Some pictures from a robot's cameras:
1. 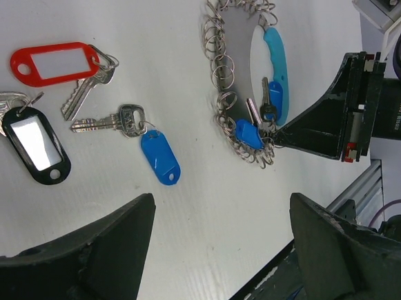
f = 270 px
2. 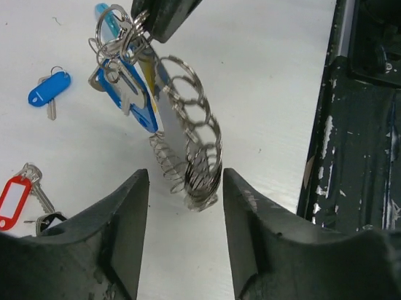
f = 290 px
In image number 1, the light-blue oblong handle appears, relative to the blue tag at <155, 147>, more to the right.
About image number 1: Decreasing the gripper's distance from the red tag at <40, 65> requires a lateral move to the left.
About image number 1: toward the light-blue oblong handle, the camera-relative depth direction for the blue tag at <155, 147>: farther
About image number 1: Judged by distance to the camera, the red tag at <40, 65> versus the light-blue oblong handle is closer.
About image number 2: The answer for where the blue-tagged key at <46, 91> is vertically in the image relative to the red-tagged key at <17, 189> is up.
